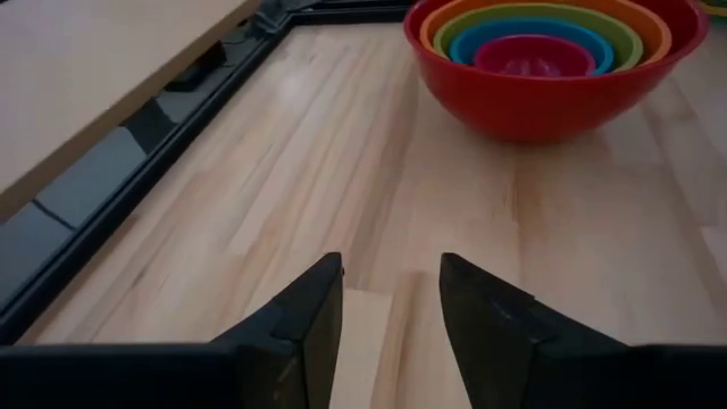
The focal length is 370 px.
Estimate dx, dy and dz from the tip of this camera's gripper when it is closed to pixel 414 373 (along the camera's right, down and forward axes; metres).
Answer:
(0.022, 0.092, 0.137)

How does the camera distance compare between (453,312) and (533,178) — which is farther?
(533,178)

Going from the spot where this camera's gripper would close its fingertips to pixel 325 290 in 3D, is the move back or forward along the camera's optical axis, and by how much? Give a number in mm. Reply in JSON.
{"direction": "back", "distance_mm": 32}

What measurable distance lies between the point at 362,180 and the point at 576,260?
0.21 m

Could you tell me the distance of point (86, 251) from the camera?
357mm

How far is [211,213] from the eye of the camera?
37.9 centimetres

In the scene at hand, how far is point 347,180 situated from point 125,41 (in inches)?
22.35

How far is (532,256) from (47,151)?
1.818ft

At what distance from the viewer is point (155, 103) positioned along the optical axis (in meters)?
0.54

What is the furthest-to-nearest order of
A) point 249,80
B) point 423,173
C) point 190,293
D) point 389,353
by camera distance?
point 249,80
point 423,173
point 190,293
point 389,353

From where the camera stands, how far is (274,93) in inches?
21.05

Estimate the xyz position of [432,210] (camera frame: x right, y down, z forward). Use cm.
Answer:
(6.1, 0.2, 34.3)

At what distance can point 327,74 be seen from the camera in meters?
0.56

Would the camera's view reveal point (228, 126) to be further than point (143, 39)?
No

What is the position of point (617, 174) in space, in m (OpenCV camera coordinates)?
(0.239, -0.032, 0.347)

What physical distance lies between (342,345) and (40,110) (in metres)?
0.56

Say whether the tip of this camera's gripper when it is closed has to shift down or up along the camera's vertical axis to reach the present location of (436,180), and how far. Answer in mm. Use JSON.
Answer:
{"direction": "up", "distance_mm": 47}

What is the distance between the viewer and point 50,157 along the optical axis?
1.435 ft

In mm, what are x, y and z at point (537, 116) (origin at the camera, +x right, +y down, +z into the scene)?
(143, -77, 306)

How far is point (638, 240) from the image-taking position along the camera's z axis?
11.63 inches

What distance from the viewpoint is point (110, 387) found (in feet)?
0.12

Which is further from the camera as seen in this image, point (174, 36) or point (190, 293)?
point (174, 36)

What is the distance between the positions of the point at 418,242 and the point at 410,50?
0.38 meters

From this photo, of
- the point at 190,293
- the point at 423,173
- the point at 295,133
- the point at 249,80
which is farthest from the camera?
the point at 249,80

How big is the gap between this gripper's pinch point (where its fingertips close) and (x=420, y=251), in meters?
0.21

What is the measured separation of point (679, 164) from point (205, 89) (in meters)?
0.59

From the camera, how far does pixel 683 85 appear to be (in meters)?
0.43
